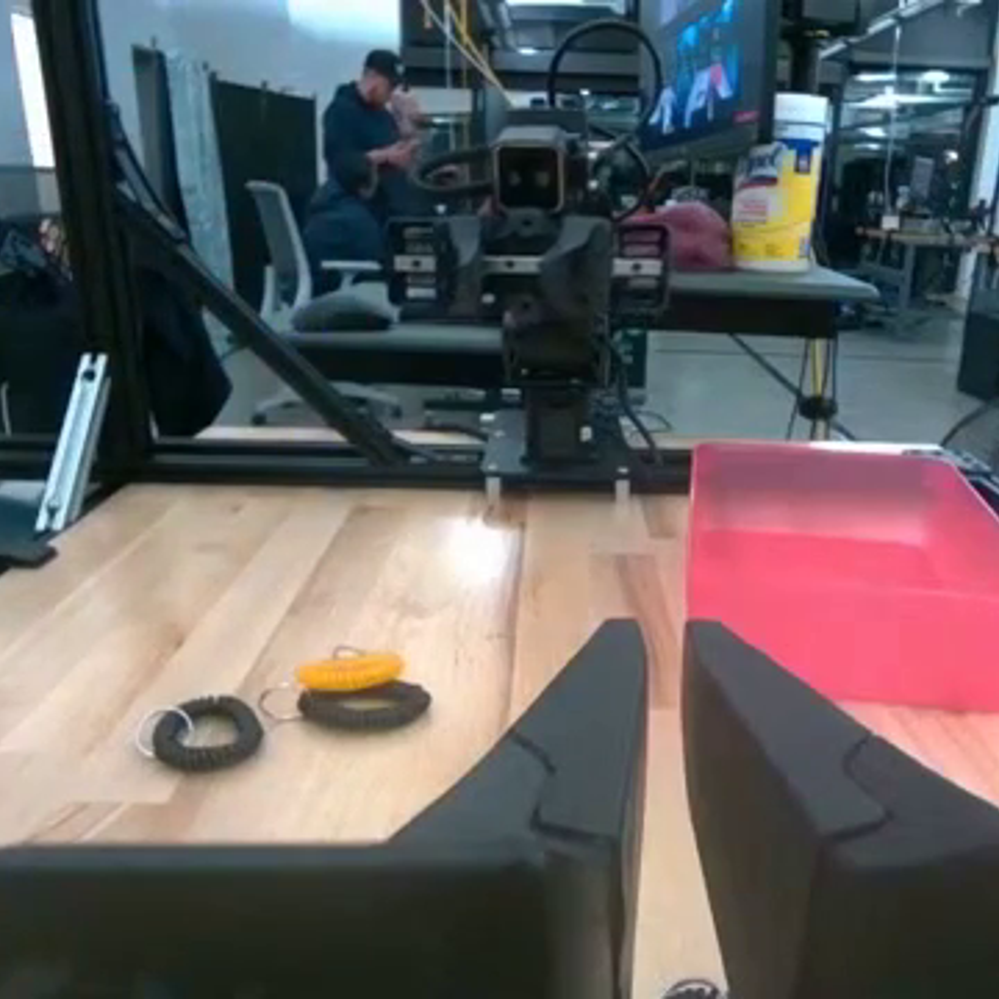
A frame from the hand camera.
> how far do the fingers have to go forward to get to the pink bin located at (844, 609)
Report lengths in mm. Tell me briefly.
Roughly 299 mm ahead of the tips.
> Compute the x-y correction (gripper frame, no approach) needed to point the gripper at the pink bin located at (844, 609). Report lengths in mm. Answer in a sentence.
Move the gripper 119 mm to the right and 147 mm down.
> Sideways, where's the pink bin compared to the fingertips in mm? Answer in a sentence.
It's 119 mm to the right.
